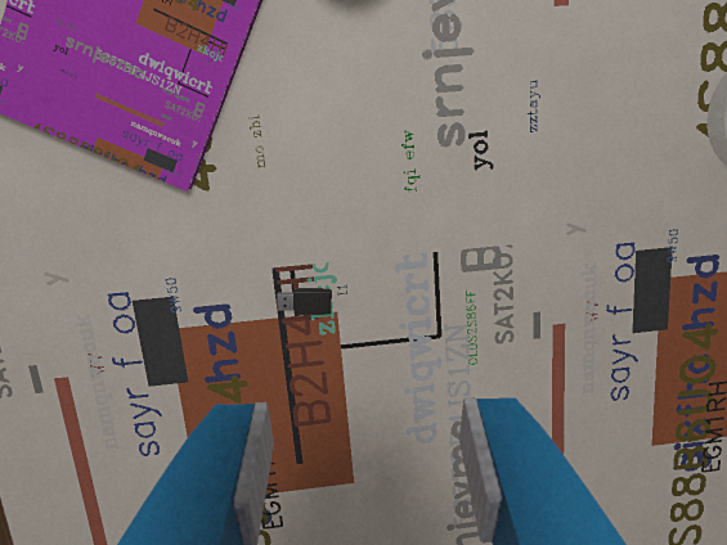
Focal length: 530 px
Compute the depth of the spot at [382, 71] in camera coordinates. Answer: The scene depth at the spot at [382, 71] is 0.352m.
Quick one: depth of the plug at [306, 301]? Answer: Measured from the camera, the plug at [306, 301] is 0.378m away.
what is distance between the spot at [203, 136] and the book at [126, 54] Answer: A string stretched from the spot at [203, 136] to the book at [126, 54] would measure 0.066m.
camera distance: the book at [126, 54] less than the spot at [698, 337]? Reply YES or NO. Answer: YES
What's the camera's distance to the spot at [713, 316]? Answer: Along the camera's viewing axis, the spot at [713, 316] is 0.416m out.
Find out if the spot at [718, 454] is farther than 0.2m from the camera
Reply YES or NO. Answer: YES
